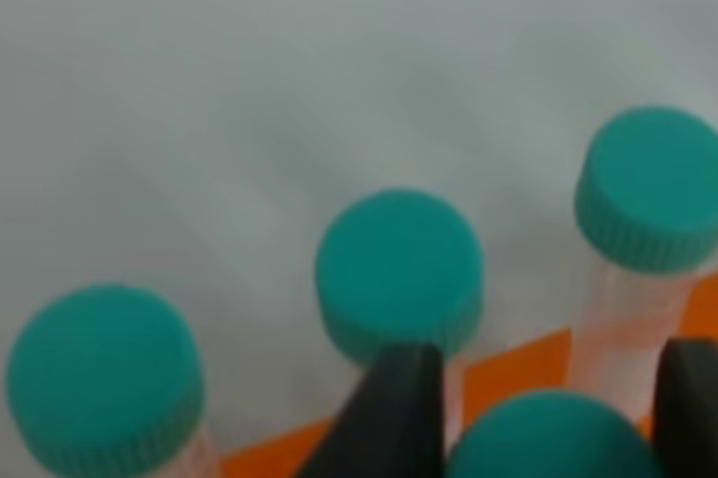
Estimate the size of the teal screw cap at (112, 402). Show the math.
Real size ~ 1.8 cm
Edge pixels: (69, 294), (141, 474)
Apparent size = sqrt((141 - 69)**2 + (474 - 294)**2) = 194 px
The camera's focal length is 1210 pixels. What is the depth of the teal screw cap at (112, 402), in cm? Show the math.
Distance = focal length * real size / apparent size = 1210 * 1.8 / 194 = 11.2 cm
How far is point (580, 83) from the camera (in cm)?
25.9
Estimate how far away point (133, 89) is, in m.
0.248
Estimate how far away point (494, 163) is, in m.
0.242
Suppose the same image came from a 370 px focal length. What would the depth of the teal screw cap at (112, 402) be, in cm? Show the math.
Distance = focal length * real size / apparent size = 370 * 1.8 / 194 = 3.4 cm
